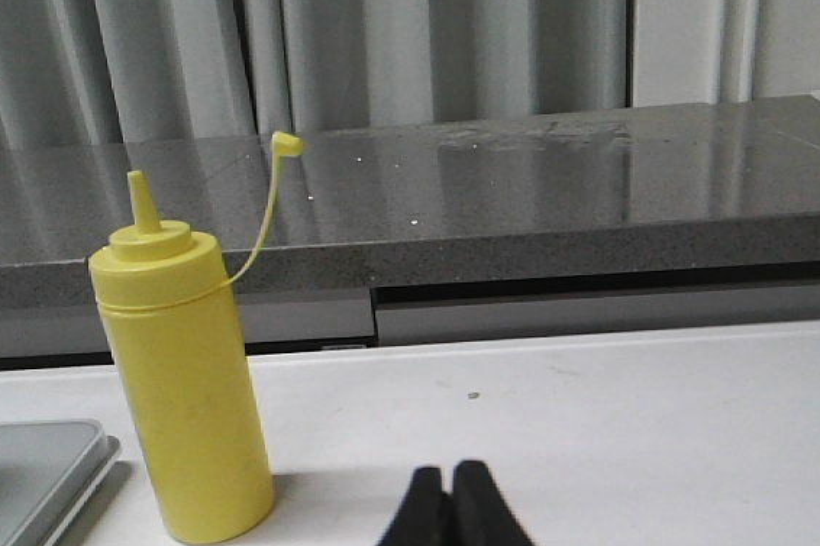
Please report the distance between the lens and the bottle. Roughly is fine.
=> It's roughly 33 centimeters from the lens.
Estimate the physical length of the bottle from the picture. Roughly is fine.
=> My estimate is 20 centimeters.
